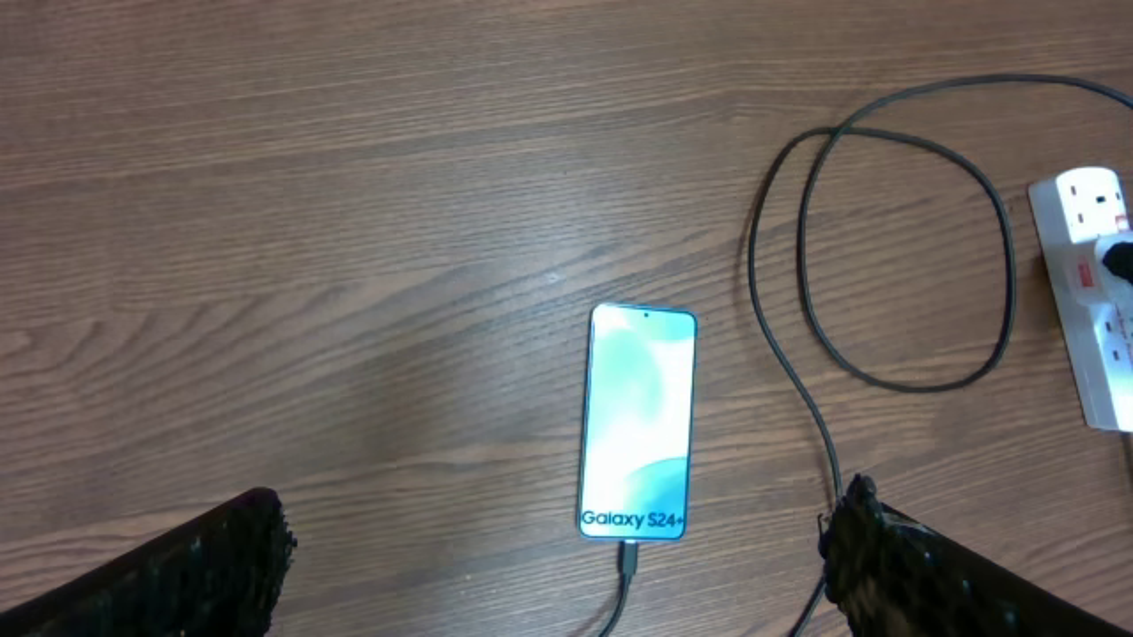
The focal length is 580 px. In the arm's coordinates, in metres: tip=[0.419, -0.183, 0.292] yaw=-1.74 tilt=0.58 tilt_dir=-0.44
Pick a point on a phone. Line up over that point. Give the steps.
Phone: at (634, 469)
Going straight down, the gripper lands at: (487, 412)
Gap right in the picture ≈ 0.100 m
Gap up in the picture ≈ -0.038 m
Picture right, in the arm's axes = (cos(yaw), sin(yaw)) = (cos(-1.74), sin(-1.74)) = (-0.168, -0.986)
Picture up, in the arm's axes = (-sin(yaw), cos(yaw)) = (0.986, -0.168)
Move = gap right × picture right + gap up × picture up = 0.100 × (-0.168, -0.986) + (-0.038) × (0.986, -0.168) = (-0.054, -0.092) m
New position = tip + move = (0.419, -0.183) + (-0.054, -0.092) = (0.365, -0.275) m
Length of the move = √((-0.054)² + (-0.092)²) = 0.107 m
Lined up already (within 0.02 m)? 0.107 ≥ 0.02, so no
